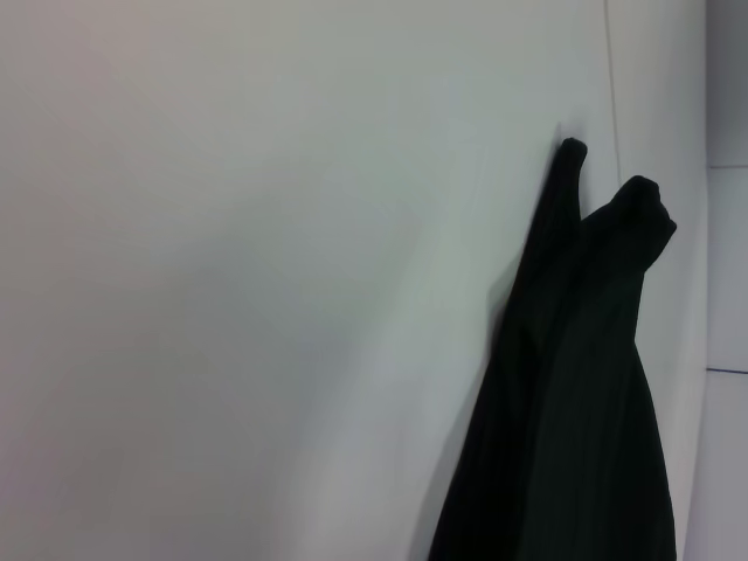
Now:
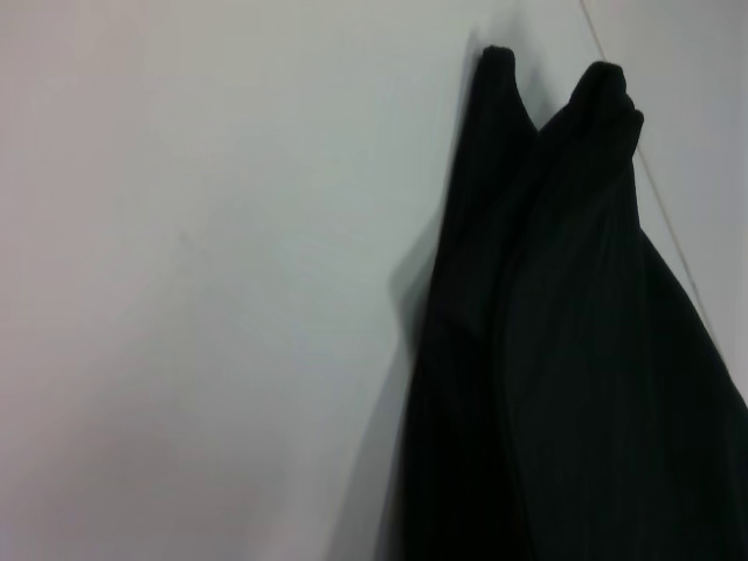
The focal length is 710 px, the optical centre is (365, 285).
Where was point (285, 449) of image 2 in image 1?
[418, 392]
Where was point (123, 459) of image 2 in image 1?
[350, 350]
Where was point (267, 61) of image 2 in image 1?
[461, 97]
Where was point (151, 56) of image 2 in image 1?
[414, 69]
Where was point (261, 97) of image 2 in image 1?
[454, 122]
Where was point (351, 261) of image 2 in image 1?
[471, 267]
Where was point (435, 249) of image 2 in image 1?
[512, 283]
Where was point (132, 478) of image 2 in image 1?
[351, 366]
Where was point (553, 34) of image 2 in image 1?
[597, 147]
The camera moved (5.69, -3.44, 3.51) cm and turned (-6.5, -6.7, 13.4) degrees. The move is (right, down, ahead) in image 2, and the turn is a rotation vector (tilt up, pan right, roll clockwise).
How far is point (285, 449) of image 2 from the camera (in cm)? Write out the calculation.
Match in image 1: (418, 392)
Lens distortion: small
Corrected for the turn = (418, 392) rotated by (6.5, 6.7, -13.4) degrees = (515, 287)
Shift in x = 515 - 285 = 230 px
Pixels from centre = 515 - 365 = 150 px
Depth = (focal length * move right - pixels from centre * move ahead) / shift = (710 * 5.69 - 150 * 3.51) / 230 = (4039.9 - 526.5) / 230 = 3513.4 / 230 = 15.3 cm
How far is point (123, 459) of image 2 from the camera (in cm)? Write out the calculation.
Match in image 1: (350, 350)
Lens distortion: small
Corrected for the turn = (350, 350) rotated by (6.5, 6.7, -13.4) degrees = (439, 262)
Shift in x = 439 - 123 = 316 px
Pixels from centre = 439 - 365 = 74 px
Depth = (focal length * move right - pixels from centre * move ahead) / shift = (710 * 5.69 - 74 * 3.51) / 316 = (4039.9 - 259.74) / 316 = 3780.16 / 316 = 12.0 cm
